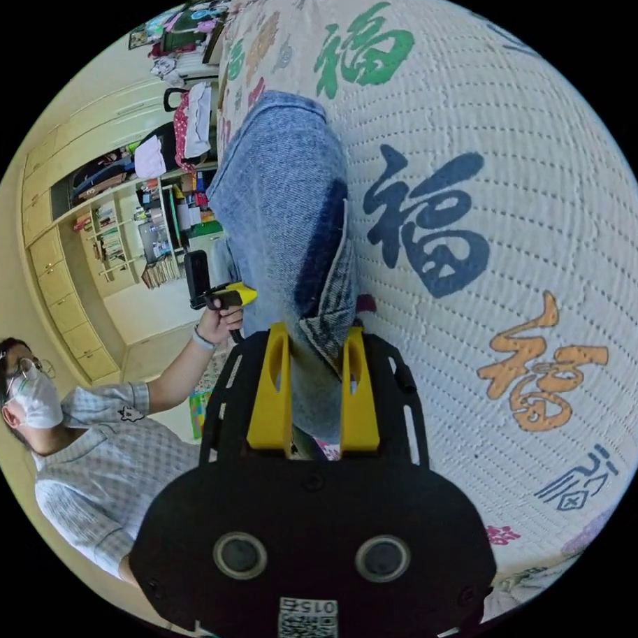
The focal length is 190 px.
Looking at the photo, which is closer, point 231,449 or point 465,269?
point 231,449

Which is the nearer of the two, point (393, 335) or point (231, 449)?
point (231, 449)

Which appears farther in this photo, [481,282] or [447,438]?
[447,438]

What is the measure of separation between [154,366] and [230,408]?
10.514 ft

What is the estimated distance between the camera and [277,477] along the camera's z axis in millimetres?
42

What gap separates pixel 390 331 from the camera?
5.41 inches

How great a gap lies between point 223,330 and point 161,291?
9.092 feet

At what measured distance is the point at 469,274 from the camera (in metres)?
0.078

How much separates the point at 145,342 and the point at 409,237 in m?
3.772

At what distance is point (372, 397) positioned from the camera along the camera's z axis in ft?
0.239

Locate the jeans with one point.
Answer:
(287, 200)

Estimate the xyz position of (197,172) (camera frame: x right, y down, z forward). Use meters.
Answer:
(-1.206, -1.494, 1.427)

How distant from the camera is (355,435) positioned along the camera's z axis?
0.060 metres

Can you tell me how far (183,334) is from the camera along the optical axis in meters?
2.647

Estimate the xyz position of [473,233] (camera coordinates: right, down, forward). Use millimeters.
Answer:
(71, -40, 70)

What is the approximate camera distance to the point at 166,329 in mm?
2595

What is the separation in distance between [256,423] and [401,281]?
110 millimetres

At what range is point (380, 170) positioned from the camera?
9.7cm
